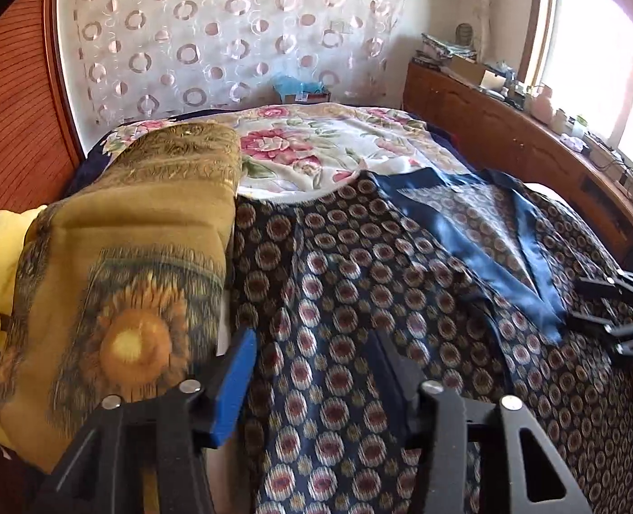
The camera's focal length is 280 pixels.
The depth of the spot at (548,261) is 22.2 cm.
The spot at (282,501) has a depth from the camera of 8.5 cm.
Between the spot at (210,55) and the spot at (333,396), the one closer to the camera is the spot at (333,396).
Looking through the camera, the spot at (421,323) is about 16.5 cm away.
